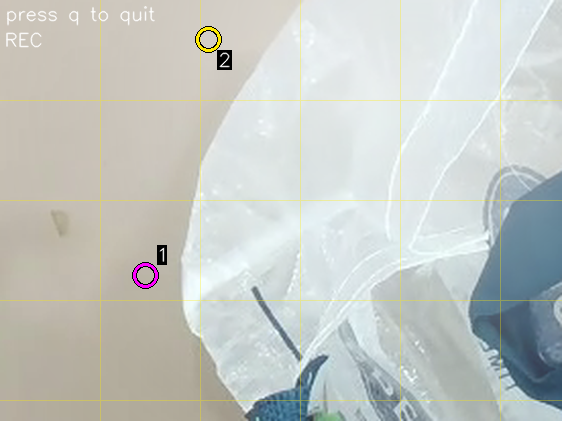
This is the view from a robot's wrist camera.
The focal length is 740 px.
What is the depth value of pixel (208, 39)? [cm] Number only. 37.7
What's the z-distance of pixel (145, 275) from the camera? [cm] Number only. 36.4
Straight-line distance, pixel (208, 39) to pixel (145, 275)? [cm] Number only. 12.5
